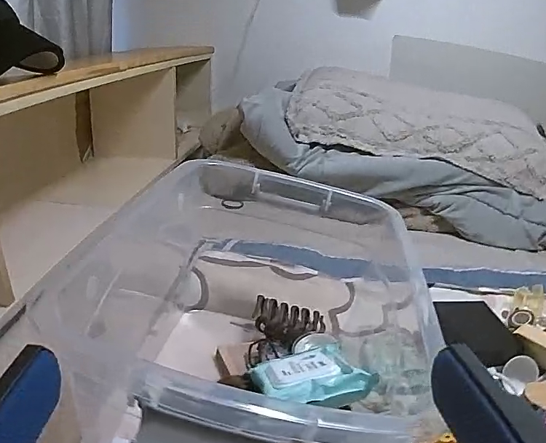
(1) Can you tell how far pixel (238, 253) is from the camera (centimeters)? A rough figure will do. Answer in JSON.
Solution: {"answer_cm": 73}
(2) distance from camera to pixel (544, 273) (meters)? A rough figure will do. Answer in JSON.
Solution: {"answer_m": 0.77}
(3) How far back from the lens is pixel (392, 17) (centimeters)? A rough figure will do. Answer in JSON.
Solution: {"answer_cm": 123}
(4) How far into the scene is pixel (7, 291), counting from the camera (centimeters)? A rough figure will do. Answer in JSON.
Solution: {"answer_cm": 51}
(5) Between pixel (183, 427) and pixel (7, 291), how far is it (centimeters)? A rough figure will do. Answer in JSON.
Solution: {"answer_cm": 42}
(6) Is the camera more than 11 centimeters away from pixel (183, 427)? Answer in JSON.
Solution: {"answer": true}
